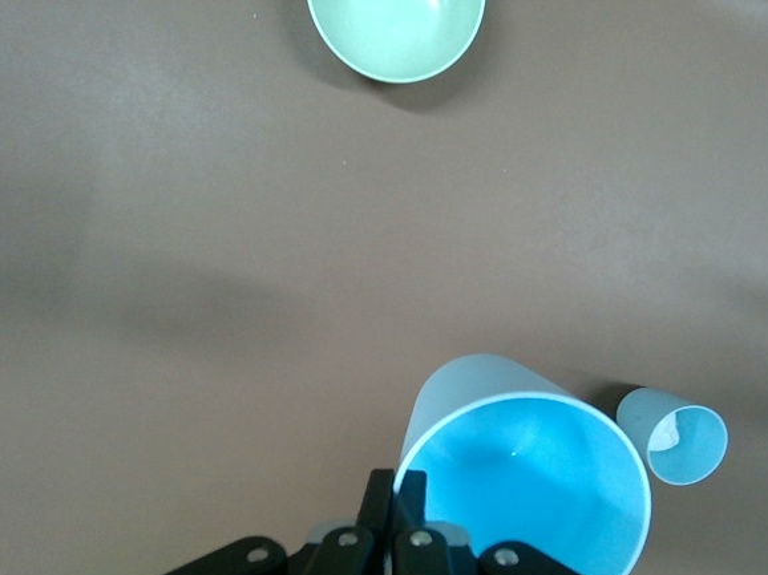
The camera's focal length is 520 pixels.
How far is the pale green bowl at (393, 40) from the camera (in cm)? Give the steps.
Physical size ≈ 11.1 cm
Opposite edges: (326, 41), (471, 41)
Size in pixels = 471 - 326 = 145 px
Distance = focal length * physical size / size in pixels = 520 * 11.1 / 145 = 39.8 cm
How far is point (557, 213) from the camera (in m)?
0.483
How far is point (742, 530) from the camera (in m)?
0.580
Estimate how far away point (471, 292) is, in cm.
48.9
